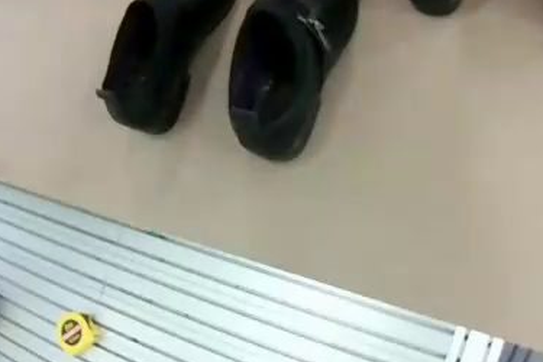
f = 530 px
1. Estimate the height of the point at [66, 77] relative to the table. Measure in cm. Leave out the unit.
0.0
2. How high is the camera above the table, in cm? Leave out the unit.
47.2
